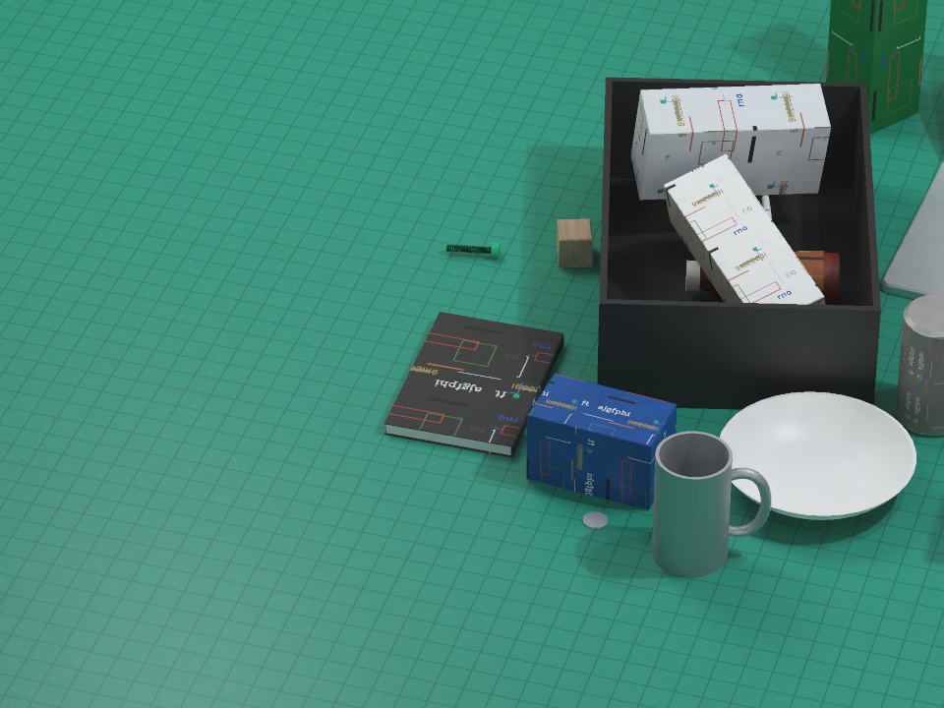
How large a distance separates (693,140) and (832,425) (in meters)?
0.34

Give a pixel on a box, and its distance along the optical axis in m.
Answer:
(735, 127), 4.025 m

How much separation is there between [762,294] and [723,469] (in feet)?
0.98

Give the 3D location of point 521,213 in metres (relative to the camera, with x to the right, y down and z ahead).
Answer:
(0.050, -0.140, 4.168)

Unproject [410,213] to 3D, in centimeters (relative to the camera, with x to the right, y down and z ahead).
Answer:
(-6.2, -14.0, 416.8)

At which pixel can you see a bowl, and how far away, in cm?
(820, 453), 385.5 cm

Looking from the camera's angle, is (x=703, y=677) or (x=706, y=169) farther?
(x=706, y=169)

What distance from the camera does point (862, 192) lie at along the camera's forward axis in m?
4.04

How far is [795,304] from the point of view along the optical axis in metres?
3.85

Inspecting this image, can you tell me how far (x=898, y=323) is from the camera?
13.199 feet

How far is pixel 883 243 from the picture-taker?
4128 millimetres

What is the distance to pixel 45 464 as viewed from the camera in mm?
3847

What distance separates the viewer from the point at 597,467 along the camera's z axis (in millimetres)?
3789

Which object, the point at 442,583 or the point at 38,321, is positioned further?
the point at 38,321

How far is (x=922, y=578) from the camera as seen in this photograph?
371.9 cm

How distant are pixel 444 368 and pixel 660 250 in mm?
296

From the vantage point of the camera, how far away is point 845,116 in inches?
163.67

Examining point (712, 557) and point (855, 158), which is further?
point (855, 158)

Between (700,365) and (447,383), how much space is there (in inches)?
9.45
